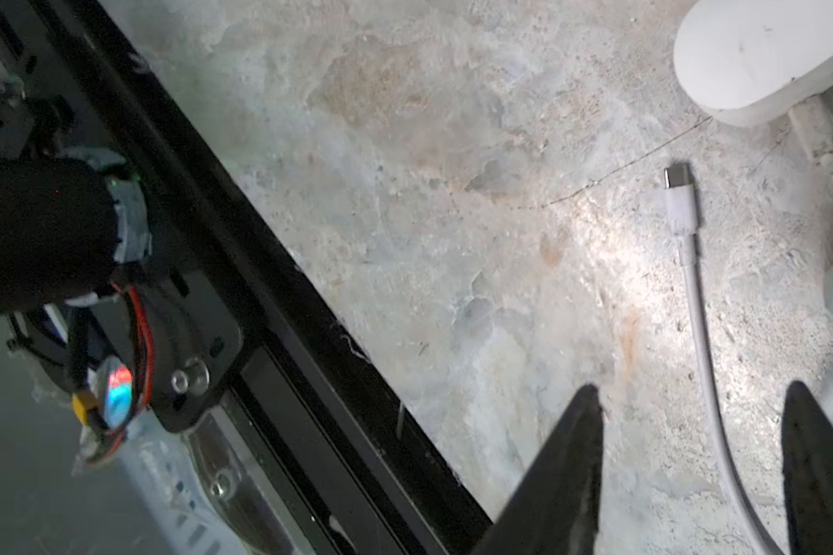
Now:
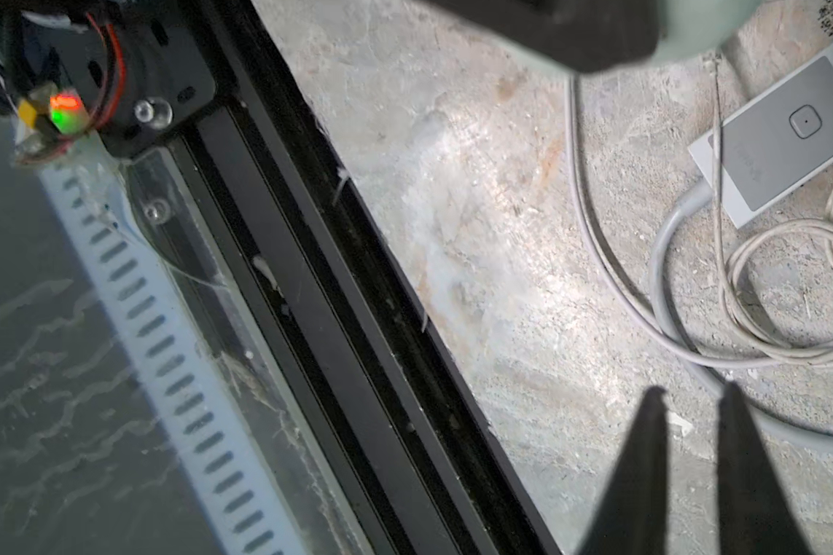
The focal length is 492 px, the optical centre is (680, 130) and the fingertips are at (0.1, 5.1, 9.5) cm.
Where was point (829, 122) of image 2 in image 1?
out of view
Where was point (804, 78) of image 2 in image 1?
out of view
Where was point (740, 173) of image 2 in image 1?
out of view
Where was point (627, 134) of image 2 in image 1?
[725, 276]
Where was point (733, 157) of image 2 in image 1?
out of view
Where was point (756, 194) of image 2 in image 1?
out of view
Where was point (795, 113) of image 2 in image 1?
out of view
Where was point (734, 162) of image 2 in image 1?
out of view
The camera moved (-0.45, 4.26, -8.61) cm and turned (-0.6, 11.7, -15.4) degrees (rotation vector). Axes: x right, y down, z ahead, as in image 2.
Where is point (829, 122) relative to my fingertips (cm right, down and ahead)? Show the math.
Match in image 1: out of view, so can't triangulate
Depth by eye ≈ 22.6 cm
Right of the camera = (x − centre x) × depth / focal length = (829 − 680) × 22.6 / 492 = 6.8 cm
Down from the camera = (y − centre y) × depth / focal length = (122 − 130) × 22.6 / 492 = -0.4 cm
Offset = (right, down, depth) − fingertips = (6.8, -0.4, 22.6) − (0.1, 5.1, 9.5) = (6.7, -5.5, 13.1) cm
Would the fingertips close on that exact spot? no
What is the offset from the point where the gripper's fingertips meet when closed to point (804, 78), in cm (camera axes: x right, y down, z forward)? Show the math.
Match in image 1: out of view, so can't triangulate
Depth by eye ≈ 22.6 cm
Right of the camera ≈ 5.7 cm
Down from the camera ≈ -2.2 cm
Offset = (right, down, depth) − fingertips = (5.7, -2.2, 22.6) − (0.1, 5.1, 9.5) = (5.6, -7.3, 13.1) cm
Would the fingertips close on that exact spot? no
